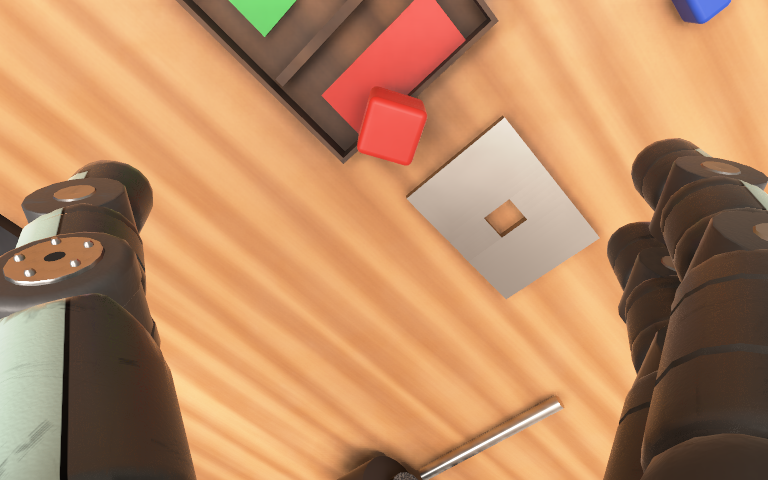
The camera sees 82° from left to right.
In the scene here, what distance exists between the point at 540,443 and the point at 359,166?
375mm

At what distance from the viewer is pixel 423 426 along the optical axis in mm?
477

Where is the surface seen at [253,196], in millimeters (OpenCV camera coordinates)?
(-100, -33, 342)

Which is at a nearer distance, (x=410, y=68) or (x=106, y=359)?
(x=106, y=359)

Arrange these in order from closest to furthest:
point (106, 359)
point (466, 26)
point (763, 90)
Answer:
point (106, 359) → point (466, 26) → point (763, 90)

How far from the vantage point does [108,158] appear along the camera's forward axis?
32.7cm

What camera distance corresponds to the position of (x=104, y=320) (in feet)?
0.25

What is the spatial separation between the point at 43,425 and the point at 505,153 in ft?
1.00

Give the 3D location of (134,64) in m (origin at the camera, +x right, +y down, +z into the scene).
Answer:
(-0.165, -0.116, 0.294)

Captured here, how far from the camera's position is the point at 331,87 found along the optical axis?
29.0cm

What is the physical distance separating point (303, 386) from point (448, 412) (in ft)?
0.50

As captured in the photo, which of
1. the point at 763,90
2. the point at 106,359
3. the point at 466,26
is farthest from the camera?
the point at 763,90

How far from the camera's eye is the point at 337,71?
28.9cm

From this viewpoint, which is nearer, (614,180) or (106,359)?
(106,359)

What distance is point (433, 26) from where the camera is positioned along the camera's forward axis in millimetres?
271

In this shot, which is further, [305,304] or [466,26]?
[305,304]

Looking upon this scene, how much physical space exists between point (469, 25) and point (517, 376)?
0.32 m

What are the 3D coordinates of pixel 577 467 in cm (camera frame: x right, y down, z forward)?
(22.3, 26.2, 51.3)

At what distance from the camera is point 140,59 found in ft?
0.96

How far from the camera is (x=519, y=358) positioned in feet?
1.40

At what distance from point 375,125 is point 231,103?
0.12m

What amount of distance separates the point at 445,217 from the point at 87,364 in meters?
0.29

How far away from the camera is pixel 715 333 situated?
62mm
